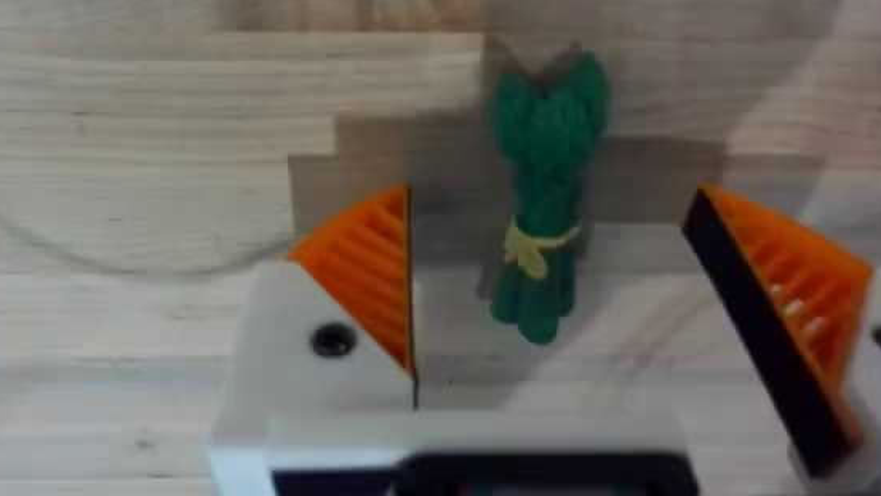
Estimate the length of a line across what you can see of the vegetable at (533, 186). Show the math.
True span ≈ 9.6 cm
Edge pixels: (509, 322), (558, 56)
Span in the image = √((558 - 509)² + (322 - 56)²) = 270 px
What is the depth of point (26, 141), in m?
0.19
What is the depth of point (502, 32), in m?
0.17
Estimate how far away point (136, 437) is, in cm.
25.5
